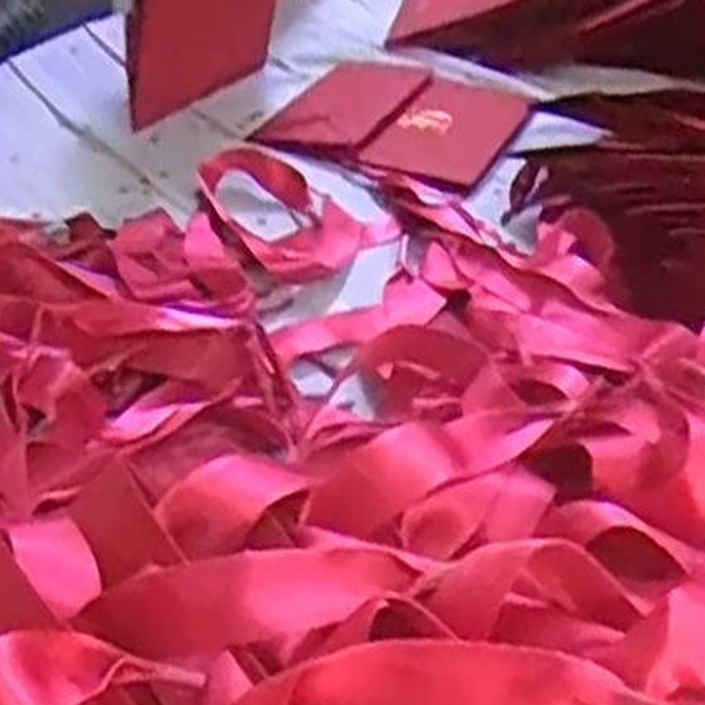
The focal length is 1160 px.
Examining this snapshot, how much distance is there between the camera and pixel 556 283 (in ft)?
1.708

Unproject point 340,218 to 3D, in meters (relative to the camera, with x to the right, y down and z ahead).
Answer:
(-0.007, -0.069, 0.602)

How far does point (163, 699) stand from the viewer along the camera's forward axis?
0.261m

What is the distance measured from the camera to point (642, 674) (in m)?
0.232

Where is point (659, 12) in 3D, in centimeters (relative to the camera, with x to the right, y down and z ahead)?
(20.1, -22.3, 77.8)

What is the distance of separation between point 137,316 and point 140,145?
25.7 cm

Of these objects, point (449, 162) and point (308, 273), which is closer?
point (308, 273)

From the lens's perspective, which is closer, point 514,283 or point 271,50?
point 514,283

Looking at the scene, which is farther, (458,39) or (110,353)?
(458,39)

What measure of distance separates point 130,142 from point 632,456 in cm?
47.5

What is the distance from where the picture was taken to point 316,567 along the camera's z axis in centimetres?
27.2

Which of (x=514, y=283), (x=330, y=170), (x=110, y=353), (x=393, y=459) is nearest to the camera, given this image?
(x=393, y=459)

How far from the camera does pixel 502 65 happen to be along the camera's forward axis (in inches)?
31.93

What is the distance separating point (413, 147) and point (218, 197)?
0.139 m

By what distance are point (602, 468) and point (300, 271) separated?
0.291 m

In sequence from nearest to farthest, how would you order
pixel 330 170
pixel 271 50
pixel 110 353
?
1. pixel 110 353
2. pixel 330 170
3. pixel 271 50

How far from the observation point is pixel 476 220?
24.20 inches

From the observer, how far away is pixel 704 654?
0.779 feet

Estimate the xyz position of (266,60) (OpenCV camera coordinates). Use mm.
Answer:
(-59, -201, 806)

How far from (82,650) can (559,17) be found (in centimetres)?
66.5

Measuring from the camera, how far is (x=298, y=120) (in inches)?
28.36

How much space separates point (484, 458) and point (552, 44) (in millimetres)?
558

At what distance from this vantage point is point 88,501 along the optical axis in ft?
1.026
